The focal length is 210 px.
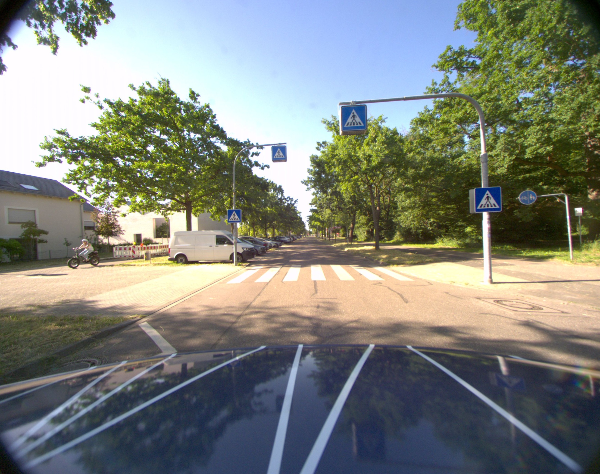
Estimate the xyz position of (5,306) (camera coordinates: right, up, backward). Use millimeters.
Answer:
(-8115, -1845, -5778)

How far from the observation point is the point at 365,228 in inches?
1658

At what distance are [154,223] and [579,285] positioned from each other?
55723 millimetres

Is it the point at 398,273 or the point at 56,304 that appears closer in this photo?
the point at 56,304

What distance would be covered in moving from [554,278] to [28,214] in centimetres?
3938

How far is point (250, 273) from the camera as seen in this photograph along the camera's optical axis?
398 inches

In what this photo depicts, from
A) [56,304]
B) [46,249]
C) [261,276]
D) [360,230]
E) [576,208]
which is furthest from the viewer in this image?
[360,230]

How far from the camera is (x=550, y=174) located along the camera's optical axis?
16.2 metres

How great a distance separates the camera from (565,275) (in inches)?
287

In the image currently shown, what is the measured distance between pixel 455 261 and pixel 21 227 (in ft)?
123

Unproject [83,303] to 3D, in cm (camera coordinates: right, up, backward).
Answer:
(-617, -180, -597)

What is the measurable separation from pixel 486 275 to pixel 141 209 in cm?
2423

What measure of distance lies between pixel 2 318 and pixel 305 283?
24.4ft

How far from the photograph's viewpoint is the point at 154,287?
25.0 ft

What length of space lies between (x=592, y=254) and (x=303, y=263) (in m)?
15.0

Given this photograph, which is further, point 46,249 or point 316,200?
point 316,200

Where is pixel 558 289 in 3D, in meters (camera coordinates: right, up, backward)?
(7.35, -1.42, -6.01)

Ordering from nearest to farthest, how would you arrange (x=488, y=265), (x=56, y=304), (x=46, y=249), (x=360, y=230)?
(x=56, y=304)
(x=488, y=265)
(x=46, y=249)
(x=360, y=230)

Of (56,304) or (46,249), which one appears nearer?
(56,304)

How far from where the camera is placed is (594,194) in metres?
13.5

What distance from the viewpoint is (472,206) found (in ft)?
20.9

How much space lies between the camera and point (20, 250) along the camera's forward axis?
18.9m

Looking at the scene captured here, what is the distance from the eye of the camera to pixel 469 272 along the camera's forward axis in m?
8.55
